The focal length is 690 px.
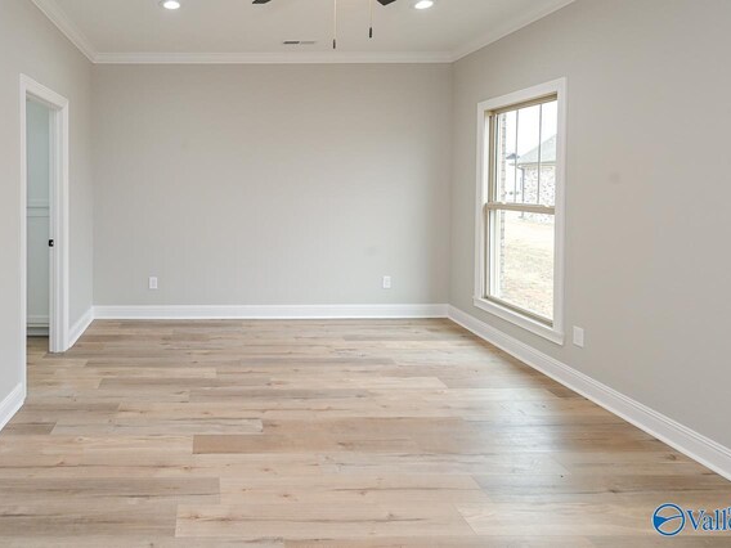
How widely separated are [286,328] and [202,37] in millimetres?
2601

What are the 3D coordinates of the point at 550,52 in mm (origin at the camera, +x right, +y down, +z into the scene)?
(1241, -1492, 4617)

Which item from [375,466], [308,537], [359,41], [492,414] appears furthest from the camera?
[359,41]

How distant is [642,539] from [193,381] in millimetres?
2924

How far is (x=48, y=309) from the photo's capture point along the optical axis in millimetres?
5723

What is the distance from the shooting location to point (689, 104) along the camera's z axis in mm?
3238

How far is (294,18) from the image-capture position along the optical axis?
5.14 meters

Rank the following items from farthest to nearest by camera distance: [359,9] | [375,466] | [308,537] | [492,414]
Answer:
[359,9] → [492,414] → [375,466] → [308,537]

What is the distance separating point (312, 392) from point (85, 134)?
3475 mm

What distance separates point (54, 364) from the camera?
15.8 feet

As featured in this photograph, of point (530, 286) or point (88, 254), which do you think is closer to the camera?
point (530, 286)

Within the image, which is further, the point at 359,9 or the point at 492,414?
the point at 359,9

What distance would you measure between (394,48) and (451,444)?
13.4 ft

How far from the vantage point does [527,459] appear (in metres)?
3.17

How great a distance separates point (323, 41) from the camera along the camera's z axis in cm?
595

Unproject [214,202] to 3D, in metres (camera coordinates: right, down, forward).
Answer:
(-1.45, -0.69, 6.61)

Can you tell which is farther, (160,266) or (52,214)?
(160,266)

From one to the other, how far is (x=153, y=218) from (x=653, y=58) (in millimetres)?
4673

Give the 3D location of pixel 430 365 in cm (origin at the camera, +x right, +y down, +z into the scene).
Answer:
(47, 66, 495)

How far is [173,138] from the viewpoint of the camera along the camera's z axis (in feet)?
21.4

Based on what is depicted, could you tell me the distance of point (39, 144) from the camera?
5.67 m

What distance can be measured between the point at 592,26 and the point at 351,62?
2.90 meters

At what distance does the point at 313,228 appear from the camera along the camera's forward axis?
669 cm
